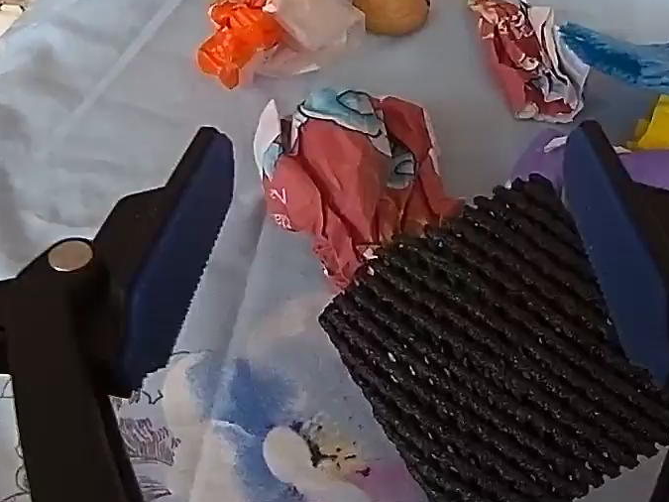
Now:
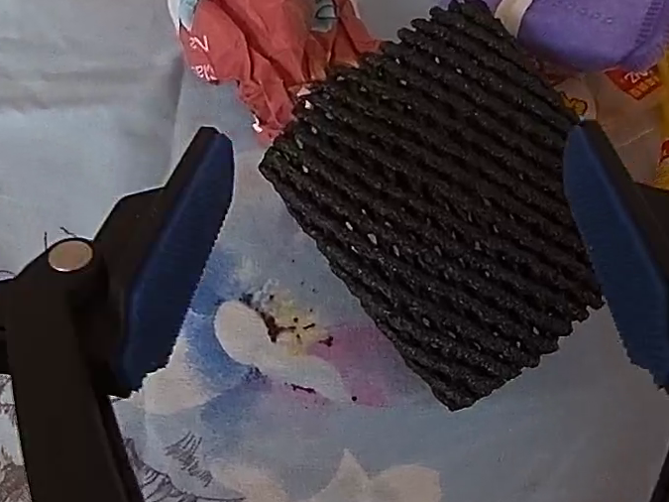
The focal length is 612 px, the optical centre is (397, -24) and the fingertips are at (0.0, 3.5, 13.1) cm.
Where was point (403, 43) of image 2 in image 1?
[465, 219]
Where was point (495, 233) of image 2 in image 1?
[526, 402]
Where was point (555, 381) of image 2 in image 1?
out of view
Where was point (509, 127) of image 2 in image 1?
[554, 308]
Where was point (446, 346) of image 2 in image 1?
[466, 494]
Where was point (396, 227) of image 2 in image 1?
[435, 389]
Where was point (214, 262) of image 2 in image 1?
[271, 388]
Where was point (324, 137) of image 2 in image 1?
[380, 301]
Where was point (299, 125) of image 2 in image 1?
[359, 288]
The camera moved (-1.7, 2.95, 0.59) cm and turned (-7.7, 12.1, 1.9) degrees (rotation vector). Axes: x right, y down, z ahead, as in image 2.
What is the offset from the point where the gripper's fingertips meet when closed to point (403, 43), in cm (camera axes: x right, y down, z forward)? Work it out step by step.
Match in image 1: (465, 219)
Lens distortion: too large to triangulate
Depth by eye ~ 17.5 cm
Right of the camera = (x - centre x) * depth / focal length = (403 - 397) * 17.5 / 612 = 0.2 cm
Down from the camera = (y - centre y) * depth / focal length = (43 - (-24)) * 17.5 / 612 = 1.9 cm
From the fingertips = (right, down, depth) - fingertips = (0.2, 1.9, 17.5) - (0.0, 3.5, 13.1) = (0.2, -1.6, 4.4) cm
Between the fingers? no
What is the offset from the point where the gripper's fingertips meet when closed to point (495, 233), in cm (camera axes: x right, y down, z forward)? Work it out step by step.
Match in image 1: (526, 402)
Lens distortion: too large to triangulate
Depth by eye ~ 14.9 cm
Right of the camera ~ 2.6 cm
Down from the camera ~ 6.7 cm
From the fingertips = (right, down, depth) - fingertips = (2.6, 6.7, 14.9) - (0.0, 3.5, 13.1) = (2.6, 3.2, 1.8) cm
Between the fingers? no
